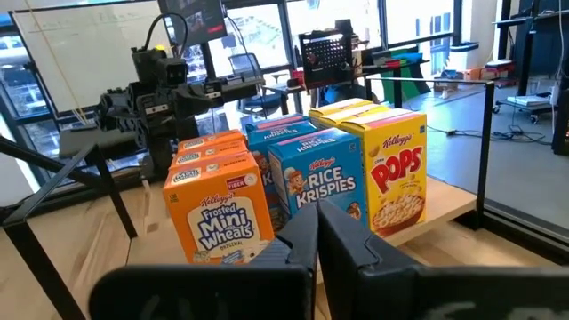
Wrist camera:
Which has the larger depth value, the point at (x=114, y=186) or the point at (x=103, y=218)?
the point at (x=103, y=218)
Are the camera and the point at (x=469, y=137) separated by more than 130 cm? True or false?
true
I'm trying to figure out if the point at (x=55, y=251) or the point at (x=548, y=119) is closer to the camera. Which?
the point at (x=55, y=251)
Give me the depth of the point at (x=548, y=83). (in cm)
337.2 cm
What's the depth to the point at (x=99, y=248)? (in cm)
46.4 cm
If you measured straight from the point at (x=548, y=83) to the point at (x=99, y=248) with a ruler, what would you get? (in cm)
456.7 cm
